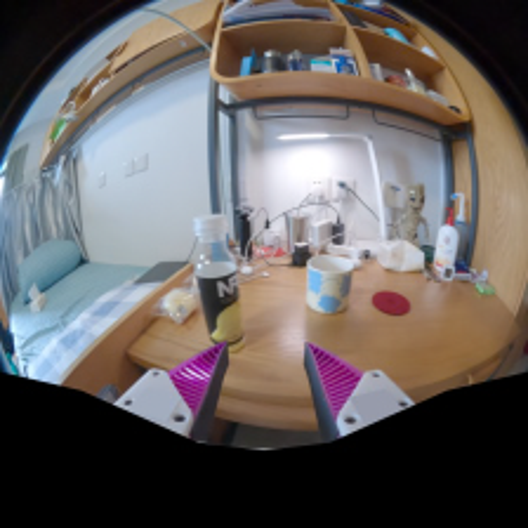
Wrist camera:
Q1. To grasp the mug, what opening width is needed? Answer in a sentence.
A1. I'd estimate 80 mm.

